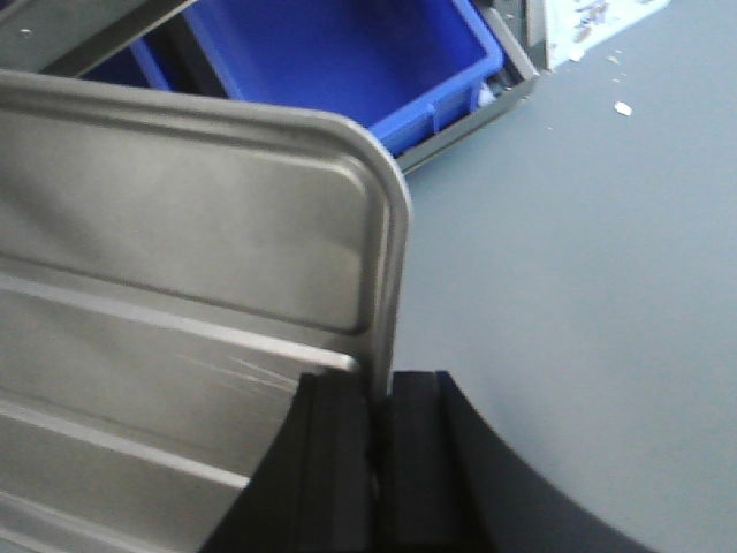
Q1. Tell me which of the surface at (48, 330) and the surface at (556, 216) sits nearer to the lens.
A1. The closer one is the surface at (48, 330).

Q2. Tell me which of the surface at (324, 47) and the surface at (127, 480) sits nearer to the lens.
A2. The closer one is the surface at (127, 480).

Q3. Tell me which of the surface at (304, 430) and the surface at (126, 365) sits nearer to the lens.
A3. The closer one is the surface at (304, 430).

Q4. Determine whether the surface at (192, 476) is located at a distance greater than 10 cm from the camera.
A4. yep

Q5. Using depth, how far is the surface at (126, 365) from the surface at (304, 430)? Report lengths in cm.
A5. Around 7.0 cm, point to point.

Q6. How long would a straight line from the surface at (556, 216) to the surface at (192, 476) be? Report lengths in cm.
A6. Around 90.0 cm.

